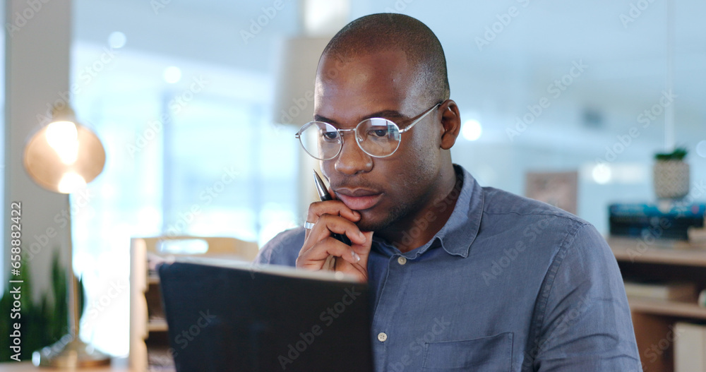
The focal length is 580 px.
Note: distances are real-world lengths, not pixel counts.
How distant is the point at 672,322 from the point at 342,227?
2.06 metres

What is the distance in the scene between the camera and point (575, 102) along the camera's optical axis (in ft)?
12.8

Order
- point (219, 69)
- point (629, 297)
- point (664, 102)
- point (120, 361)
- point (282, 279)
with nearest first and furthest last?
point (282, 279) → point (120, 361) → point (629, 297) → point (664, 102) → point (219, 69)

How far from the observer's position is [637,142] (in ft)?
11.5

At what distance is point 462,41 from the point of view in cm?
440

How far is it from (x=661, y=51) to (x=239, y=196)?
3257 millimetres

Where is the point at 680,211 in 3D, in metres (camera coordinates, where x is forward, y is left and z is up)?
(2.37, -1.34, -0.10)

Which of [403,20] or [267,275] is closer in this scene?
[267,275]

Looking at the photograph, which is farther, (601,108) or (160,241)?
(601,108)

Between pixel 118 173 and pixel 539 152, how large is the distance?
3041mm

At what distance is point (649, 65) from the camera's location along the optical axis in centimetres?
347

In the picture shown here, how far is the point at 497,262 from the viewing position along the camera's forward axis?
116 cm

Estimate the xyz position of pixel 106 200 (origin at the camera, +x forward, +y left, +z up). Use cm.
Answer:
(414, 176, -11)

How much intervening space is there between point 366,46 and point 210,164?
12.2 ft

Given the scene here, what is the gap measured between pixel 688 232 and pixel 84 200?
354 centimetres

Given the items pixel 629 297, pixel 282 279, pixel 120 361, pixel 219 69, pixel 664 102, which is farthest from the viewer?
pixel 219 69

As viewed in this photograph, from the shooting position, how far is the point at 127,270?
13.3 feet

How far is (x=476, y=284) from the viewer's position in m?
1.14

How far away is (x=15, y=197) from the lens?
2990 mm

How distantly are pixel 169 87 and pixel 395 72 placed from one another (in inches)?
144

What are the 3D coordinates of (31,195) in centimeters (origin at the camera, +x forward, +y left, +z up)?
(302, 167, -5)

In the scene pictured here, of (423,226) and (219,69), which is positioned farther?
(219,69)

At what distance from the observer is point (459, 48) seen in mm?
4426
